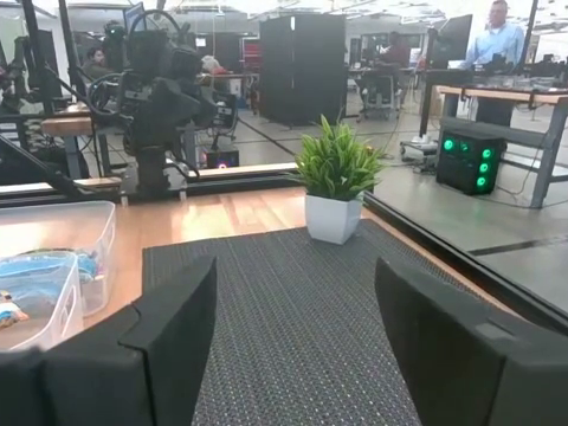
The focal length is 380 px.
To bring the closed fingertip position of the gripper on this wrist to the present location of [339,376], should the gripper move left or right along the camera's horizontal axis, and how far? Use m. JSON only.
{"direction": "right", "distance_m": 0.039}

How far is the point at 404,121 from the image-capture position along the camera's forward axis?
4784 millimetres

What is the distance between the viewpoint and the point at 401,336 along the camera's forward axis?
3.80 inches

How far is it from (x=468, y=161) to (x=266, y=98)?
2.608 metres

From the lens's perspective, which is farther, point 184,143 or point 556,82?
point 556,82

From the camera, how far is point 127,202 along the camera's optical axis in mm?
707

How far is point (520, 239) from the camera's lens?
244.4 centimetres

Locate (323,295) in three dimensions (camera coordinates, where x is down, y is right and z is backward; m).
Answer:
(0.091, 0.043, -0.429)

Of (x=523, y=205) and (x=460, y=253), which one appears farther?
(x=523, y=205)

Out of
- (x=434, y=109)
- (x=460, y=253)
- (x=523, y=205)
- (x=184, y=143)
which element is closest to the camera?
(x=460, y=253)

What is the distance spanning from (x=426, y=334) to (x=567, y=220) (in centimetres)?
324.4

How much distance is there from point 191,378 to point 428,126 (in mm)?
4871

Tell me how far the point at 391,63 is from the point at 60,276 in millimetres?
4868

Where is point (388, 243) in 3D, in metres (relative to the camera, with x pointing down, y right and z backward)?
(0.042, 0.146, -0.545)

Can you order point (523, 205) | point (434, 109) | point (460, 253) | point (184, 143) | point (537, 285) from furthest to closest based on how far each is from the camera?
point (434, 109)
point (523, 205)
point (537, 285)
point (184, 143)
point (460, 253)

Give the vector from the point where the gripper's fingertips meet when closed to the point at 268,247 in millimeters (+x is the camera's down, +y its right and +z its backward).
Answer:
(30, -28, -426)

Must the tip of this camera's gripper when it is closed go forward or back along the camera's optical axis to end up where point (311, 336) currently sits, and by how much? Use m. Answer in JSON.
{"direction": "forward", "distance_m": 0.254}

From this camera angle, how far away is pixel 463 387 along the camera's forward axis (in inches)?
2.87

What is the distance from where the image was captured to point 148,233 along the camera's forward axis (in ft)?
1.917

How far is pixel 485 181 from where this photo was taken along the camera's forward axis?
3.338 meters

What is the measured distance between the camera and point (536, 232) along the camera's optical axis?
2533 mm

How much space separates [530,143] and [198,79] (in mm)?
3203

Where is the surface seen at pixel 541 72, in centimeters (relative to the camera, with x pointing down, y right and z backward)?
(-122.3, 223.9, -341.9)

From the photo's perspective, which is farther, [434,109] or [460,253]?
[434,109]

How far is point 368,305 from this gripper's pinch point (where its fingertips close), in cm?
32.1

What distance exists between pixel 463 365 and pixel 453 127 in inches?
151.73

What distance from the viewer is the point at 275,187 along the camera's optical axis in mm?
794
